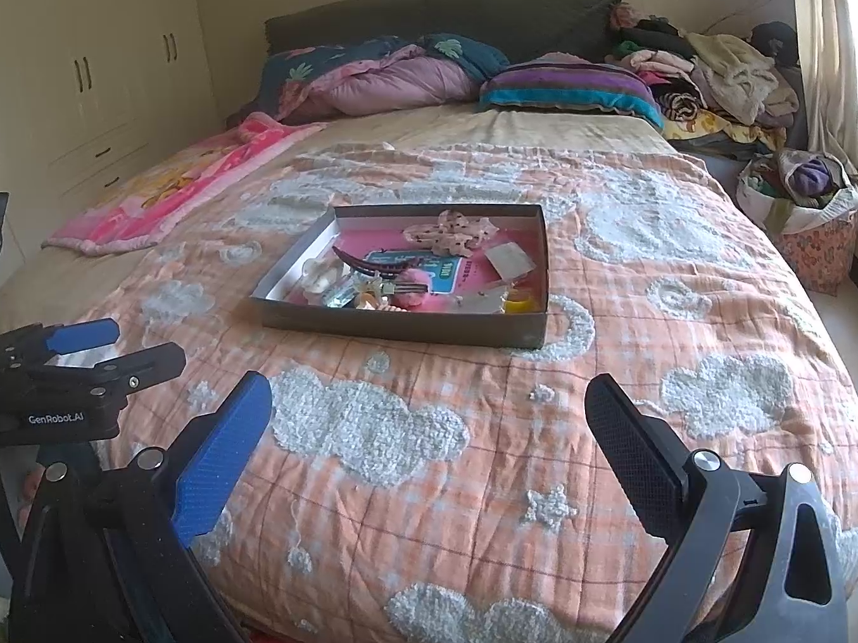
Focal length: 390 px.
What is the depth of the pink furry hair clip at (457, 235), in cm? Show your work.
Real size ~ 9.2 cm
Edges: (413, 225), (484, 241)
Size in pixels = sqrt((484 - 413)**2 + (241 - 225)**2) = 73 px
Depth = focal length * real size / size in pixels = 390 * 9.2 / 73 = 49.2 cm
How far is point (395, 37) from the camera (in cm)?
149.1
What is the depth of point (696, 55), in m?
1.287
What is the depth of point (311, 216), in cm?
62.7
